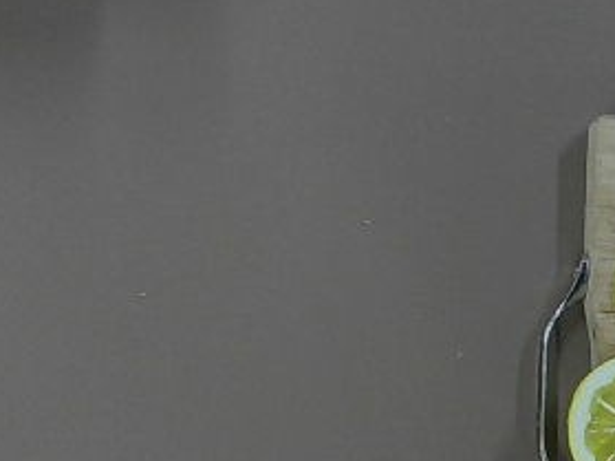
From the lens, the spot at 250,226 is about 444mm away.
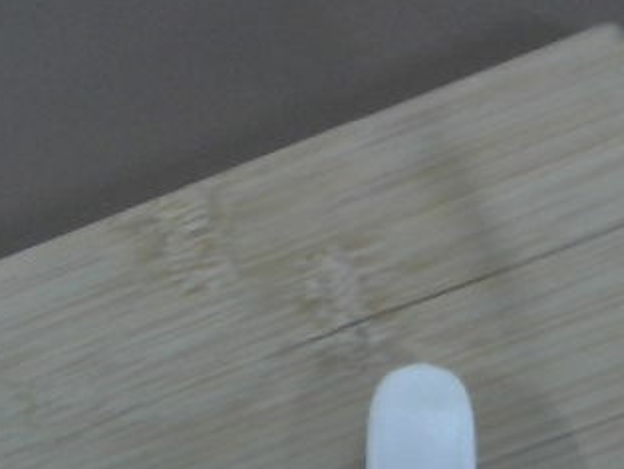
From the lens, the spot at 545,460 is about 163mm away.
